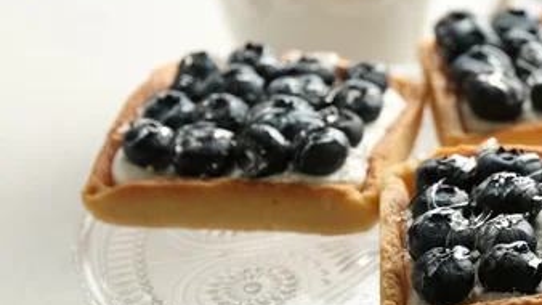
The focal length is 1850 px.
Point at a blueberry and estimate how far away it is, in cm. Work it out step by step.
Pixel: (505, 195)
Endpoints: (472, 198), (537, 193)
Apparent span = √((537 − 472)² + (198 − 193)²) = 65 px
Actual span ≈ 1.6 cm
Depth = focal length × actual span / apparent span = 1850 × 1.6 / 65 = 45.5 cm
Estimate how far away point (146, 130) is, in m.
0.502
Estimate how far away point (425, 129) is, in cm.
56.1
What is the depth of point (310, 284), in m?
0.477
